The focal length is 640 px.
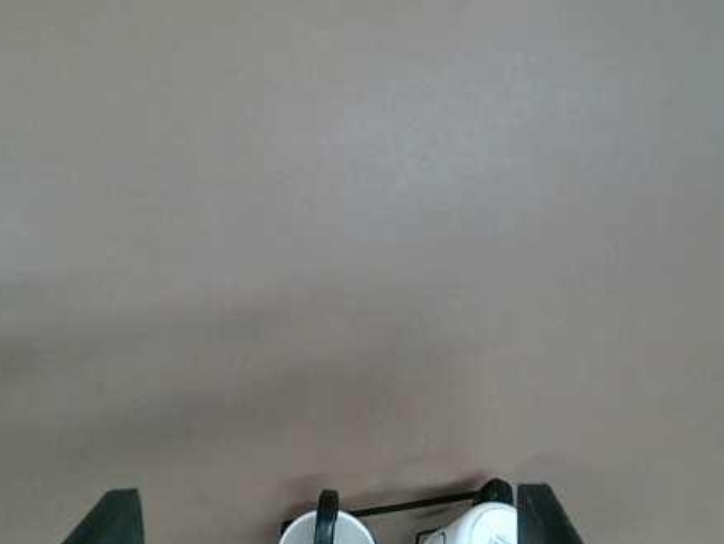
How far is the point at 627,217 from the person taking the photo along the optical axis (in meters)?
0.634

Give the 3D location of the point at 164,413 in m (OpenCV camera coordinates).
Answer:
(-0.203, 0.145, 0.658)

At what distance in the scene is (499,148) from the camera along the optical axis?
0.626m

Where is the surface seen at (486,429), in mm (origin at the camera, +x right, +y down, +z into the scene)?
(130, 164, 659)

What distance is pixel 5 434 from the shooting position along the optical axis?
660mm

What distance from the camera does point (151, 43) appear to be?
24.25 inches

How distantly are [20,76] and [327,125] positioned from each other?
303 mm

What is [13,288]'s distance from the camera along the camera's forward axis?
644mm

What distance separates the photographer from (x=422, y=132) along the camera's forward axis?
625mm

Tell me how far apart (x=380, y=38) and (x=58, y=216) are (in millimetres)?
364

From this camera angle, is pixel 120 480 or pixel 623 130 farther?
pixel 120 480

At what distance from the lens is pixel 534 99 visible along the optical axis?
621 mm

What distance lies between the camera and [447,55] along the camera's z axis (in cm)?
61.6

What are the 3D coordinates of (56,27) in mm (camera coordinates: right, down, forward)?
(-296, -237, 614)

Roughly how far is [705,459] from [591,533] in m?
0.143

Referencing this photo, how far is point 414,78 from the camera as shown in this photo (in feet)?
2.031

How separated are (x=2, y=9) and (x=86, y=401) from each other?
0.395m

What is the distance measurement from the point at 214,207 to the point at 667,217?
1.494 ft

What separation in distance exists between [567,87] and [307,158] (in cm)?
26.5
